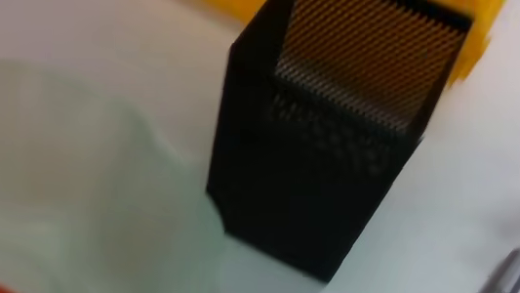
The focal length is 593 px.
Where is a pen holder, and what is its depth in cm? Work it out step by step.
Location: (337, 163)
Edge pixels: (227, 73), (410, 155)
Size in the image = √((410 − 227)² + (155 − 73)²) = 201 px
Actual size ≈ 6.9 cm
Depth = focal length × actual size ÷ size in the image = 593 × 6.9 ÷ 201 = 20.4 cm
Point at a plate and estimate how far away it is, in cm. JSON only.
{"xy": [75, 222], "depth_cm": 27.8}
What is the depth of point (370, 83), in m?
0.268
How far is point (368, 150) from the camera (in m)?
0.206
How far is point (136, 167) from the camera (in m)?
0.253
